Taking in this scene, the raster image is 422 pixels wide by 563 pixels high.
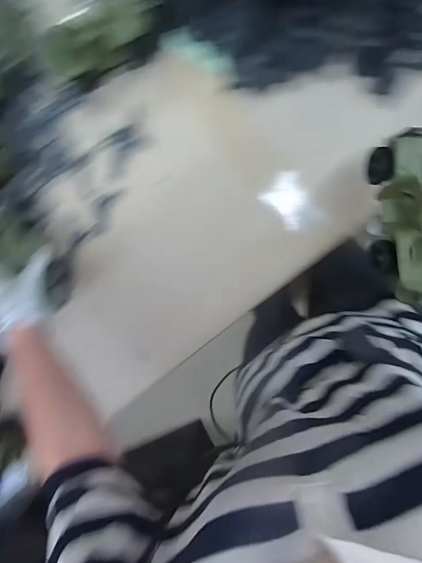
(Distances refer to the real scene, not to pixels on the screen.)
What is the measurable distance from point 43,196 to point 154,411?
1.389ft

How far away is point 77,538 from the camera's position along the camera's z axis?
0.982ft

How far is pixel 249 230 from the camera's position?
2.061 feet

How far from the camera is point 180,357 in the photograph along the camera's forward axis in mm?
604

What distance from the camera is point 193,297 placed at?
0.62 metres

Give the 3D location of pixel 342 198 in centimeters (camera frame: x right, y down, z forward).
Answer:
(23.9, -15.2, 56.4)

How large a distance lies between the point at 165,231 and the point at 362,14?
433 mm

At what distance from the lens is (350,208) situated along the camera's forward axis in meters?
0.57

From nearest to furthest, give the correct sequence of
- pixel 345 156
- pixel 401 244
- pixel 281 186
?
pixel 401 244 < pixel 345 156 < pixel 281 186

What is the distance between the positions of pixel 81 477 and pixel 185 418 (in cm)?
26.2

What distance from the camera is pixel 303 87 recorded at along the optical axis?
484 mm

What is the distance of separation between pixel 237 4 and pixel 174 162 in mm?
245

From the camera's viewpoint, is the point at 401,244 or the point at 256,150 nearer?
the point at 401,244

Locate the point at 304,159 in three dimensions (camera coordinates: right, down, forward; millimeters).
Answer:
(169, -221, 555)

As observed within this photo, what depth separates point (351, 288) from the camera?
612 mm

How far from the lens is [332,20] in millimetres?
403

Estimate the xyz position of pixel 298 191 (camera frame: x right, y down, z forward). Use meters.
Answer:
(0.165, -0.171, 0.586)

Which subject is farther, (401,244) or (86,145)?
(86,145)

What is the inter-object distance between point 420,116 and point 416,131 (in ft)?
0.69

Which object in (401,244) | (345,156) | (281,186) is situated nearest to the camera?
(401,244)

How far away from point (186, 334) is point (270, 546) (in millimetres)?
417

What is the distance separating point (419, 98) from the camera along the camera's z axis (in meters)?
0.47

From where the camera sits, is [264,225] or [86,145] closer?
[86,145]
